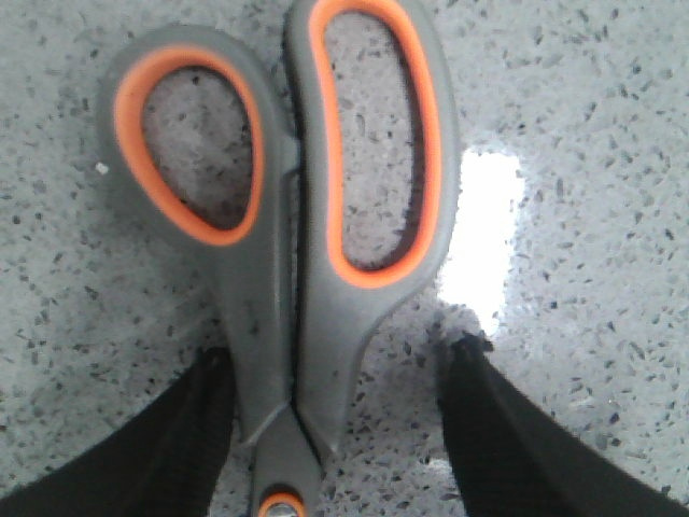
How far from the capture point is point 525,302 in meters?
0.123

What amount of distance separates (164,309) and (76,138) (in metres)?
0.044

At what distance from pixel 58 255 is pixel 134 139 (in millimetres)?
36

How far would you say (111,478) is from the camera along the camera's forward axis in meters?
0.067

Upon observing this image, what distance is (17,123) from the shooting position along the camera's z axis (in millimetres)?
123

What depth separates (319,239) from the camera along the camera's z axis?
105 millimetres

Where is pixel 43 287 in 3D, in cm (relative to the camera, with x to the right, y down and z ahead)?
(-7.0, 1.2, 12.5)

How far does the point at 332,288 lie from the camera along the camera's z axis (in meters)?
0.106

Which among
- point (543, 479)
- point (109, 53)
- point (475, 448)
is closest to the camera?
point (543, 479)

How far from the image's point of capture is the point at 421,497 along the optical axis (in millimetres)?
126

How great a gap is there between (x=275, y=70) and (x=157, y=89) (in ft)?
0.091

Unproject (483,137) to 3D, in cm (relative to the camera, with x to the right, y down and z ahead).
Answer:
(3.2, -2.3, 12.1)

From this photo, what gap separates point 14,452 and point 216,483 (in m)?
0.062

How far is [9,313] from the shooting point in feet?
0.410

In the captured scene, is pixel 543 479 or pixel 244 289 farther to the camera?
pixel 244 289

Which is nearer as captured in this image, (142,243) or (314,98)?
(314,98)

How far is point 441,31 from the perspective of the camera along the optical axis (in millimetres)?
120

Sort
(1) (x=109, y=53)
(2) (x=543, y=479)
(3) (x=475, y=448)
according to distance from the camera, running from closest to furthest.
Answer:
1. (2) (x=543, y=479)
2. (3) (x=475, y=448)
3. (1) (x=109, y=53)

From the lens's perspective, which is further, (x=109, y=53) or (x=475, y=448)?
(x=109, y=53)

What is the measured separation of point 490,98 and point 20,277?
11.6cm

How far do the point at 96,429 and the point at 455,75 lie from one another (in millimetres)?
117

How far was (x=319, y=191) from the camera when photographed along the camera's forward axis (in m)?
0.104

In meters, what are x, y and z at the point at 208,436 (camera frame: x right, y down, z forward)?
(-0.024, 0.034, 0.092)
